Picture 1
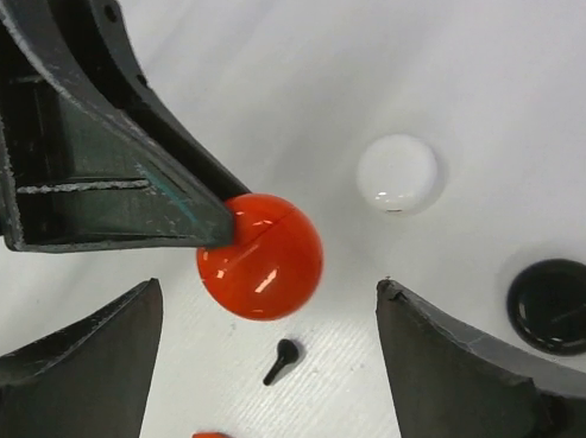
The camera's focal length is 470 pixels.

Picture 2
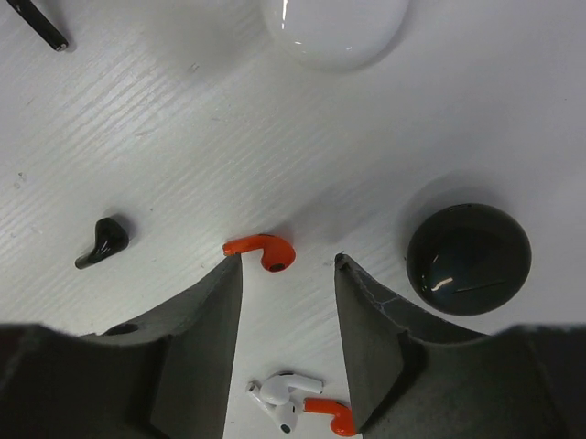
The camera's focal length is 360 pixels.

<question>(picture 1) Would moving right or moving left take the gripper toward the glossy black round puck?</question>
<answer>right</answer>
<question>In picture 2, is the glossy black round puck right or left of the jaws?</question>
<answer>right</answer>
